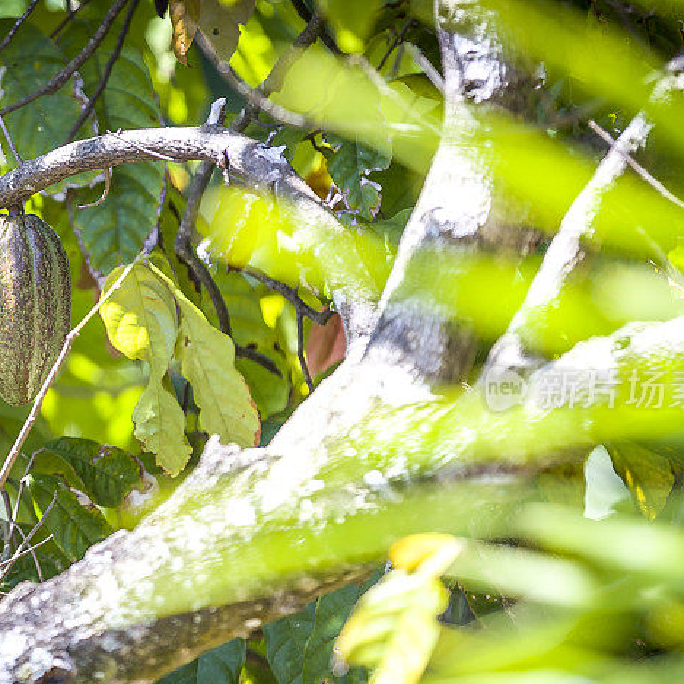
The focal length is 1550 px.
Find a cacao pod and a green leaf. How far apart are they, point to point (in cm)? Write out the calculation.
Cacao pod: pixel (16, 304), depth ~ 120.2 cm
Green leaf: pixel (129, 183), depth ~ 141.4 cm
Gap across the image ~ 14.3 cm
Depth gap = 141.4 - 120.2 = 21.2 cm
Total distance = sqrt(gap across the image**2 + depth gap**2) = sqrt(14.3**2 + 21.2**2) = 25.6 cm
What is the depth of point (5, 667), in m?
0.93
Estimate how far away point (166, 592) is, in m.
0.92
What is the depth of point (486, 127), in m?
1.02
